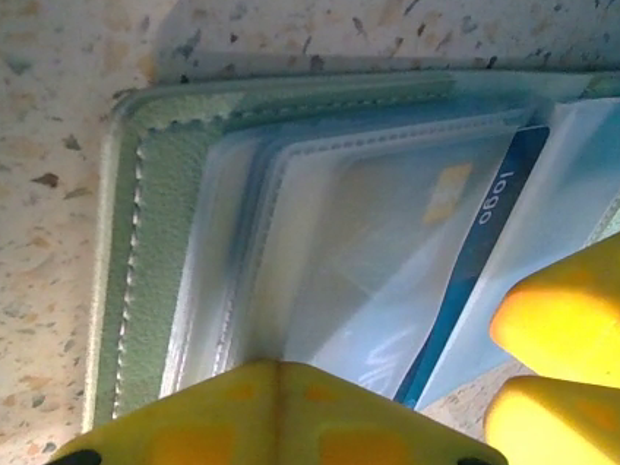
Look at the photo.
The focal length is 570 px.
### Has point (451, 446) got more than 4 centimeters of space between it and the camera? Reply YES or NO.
YES

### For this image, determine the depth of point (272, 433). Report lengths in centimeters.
7.0

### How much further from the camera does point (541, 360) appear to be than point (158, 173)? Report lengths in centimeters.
6.0

